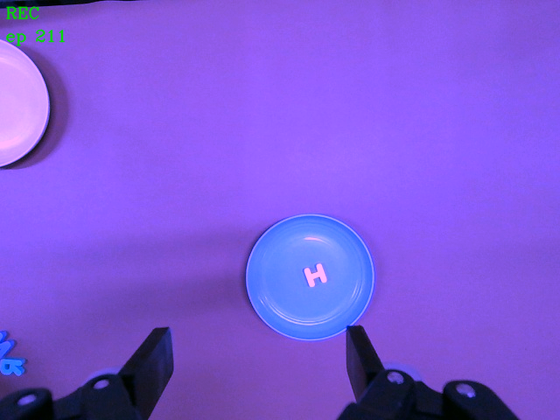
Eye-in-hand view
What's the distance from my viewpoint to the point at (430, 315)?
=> ~55.0 centimetres
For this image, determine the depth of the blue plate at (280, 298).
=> ~54.0 centimetres
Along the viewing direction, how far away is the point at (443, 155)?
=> ~54.0 centimetres
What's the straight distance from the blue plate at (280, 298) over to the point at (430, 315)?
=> ~24.8 centimetres
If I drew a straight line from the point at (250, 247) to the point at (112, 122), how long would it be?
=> ~29.6 centimetres
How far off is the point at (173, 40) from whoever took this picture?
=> ~53.0 centimetres
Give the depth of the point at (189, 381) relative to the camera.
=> ~55.3 centimetres
